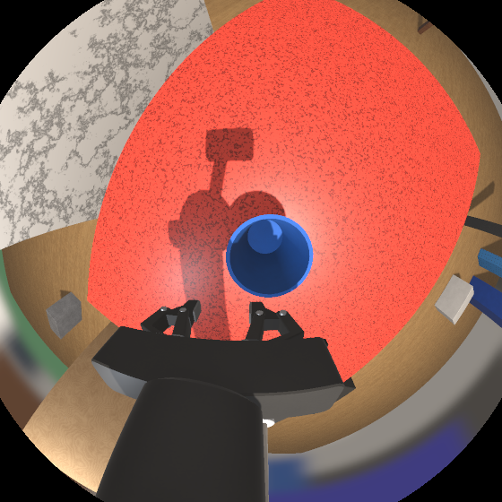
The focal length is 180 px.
Is the pointing axis of your fingers within 20 millimetres of the cup @ x=269, y=255? (yes/no)
No
Measure how far the point at x=165, y=160 sits above or below the gripper's centerline in the wrist view.
Estimate: 131 millimetres up.
Please state the horizontal and vertical adjustment that aligns the gripper's axis with the point at x=404, y=309.
Shift 305 millimetres right and 93 millimetres down.
Range to the cup @ x=269, y=255?
That's 202 millimetres.
how far is the point at x=241, y=307 away from the gripper tips
I'd put it at 110 millimetres.
